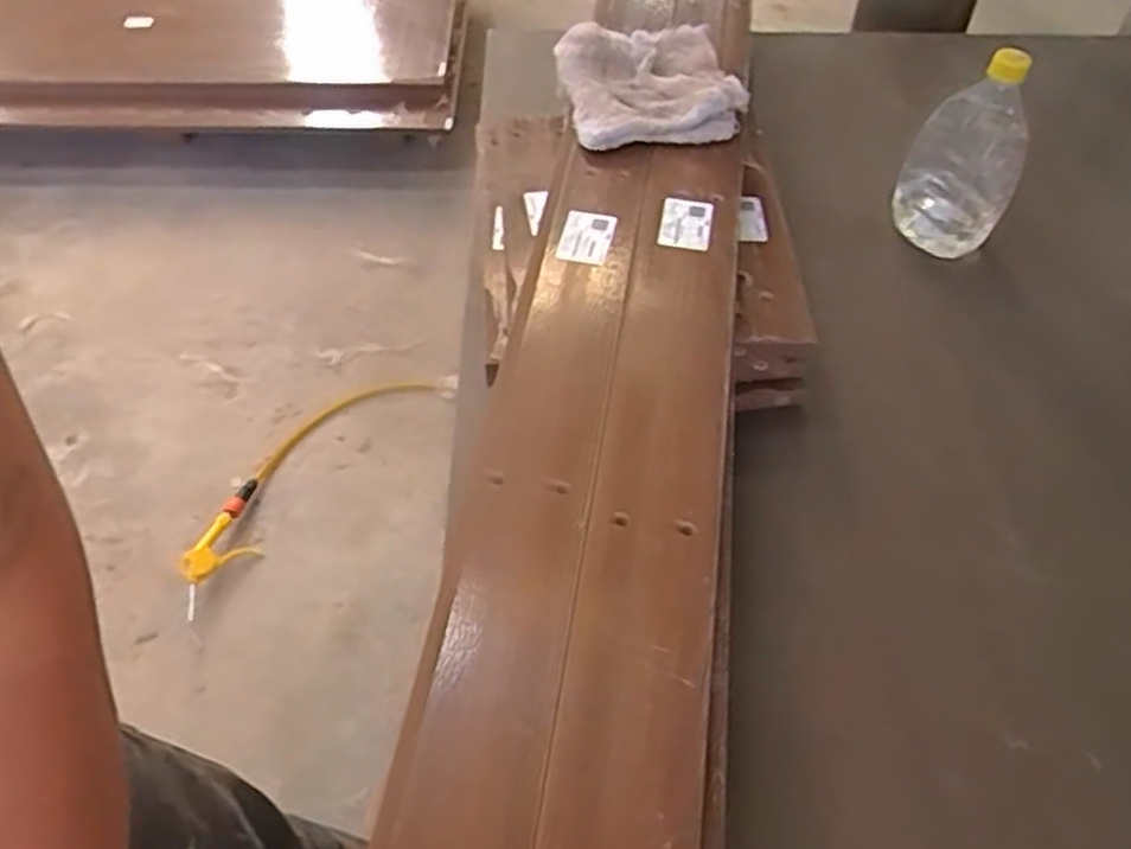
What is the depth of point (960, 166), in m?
0.83
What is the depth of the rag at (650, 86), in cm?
84.7
